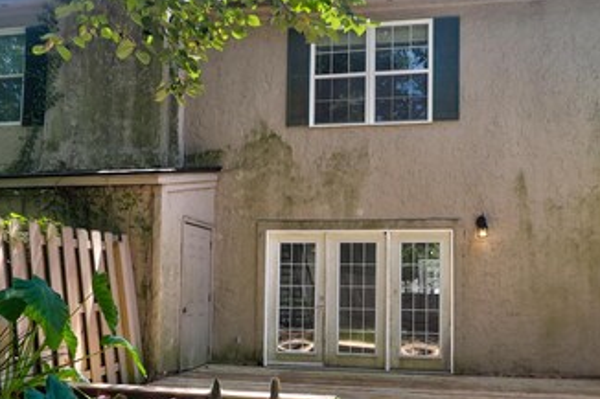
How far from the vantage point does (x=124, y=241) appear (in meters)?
7.04

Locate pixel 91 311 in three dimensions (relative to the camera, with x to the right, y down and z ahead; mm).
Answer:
(-2204, 1213, 6009)

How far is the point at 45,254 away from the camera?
5.58 meters

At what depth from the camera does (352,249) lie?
326 inches

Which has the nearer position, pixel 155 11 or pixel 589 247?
pixel 155 11

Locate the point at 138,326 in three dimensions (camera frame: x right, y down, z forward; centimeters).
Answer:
(-199, 160, 698)

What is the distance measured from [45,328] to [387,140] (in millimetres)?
5676

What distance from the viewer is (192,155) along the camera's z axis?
9.16 m

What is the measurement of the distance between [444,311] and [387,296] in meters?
0.84

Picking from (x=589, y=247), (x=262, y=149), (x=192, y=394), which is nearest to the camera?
(x=192, y=394)

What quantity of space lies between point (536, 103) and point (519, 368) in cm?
374

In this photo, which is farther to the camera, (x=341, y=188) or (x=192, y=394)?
(x=341, y=188)

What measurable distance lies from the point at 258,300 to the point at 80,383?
3.76 m

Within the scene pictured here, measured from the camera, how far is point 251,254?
336 inches

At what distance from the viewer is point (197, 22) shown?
546 cm

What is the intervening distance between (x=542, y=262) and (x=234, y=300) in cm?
451

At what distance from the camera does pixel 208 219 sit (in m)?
8.66

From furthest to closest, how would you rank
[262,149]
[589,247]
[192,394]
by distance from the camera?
[262,149], [589,247], [192,394]

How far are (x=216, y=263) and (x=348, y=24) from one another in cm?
453

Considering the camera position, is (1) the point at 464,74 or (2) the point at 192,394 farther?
(1) the point at 464,74

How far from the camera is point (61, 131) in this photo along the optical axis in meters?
9.29

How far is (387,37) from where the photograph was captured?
8649 mm

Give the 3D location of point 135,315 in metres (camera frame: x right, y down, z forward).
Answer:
(-2.01, 1.44, 6.90)
